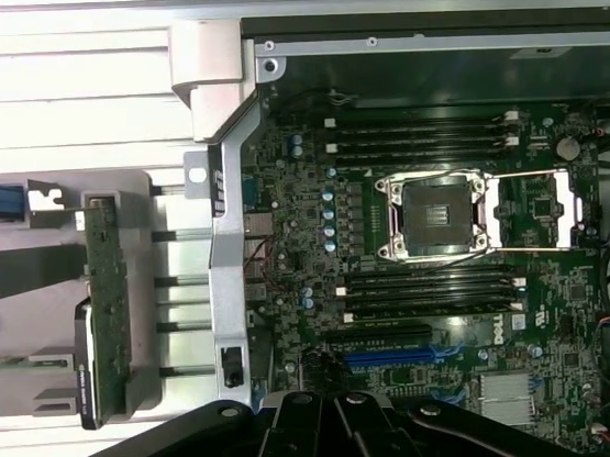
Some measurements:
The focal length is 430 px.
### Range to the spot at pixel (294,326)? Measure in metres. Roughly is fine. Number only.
0.36

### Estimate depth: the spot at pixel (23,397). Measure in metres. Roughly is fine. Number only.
0.36

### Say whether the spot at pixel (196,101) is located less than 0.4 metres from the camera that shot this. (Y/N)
Y.

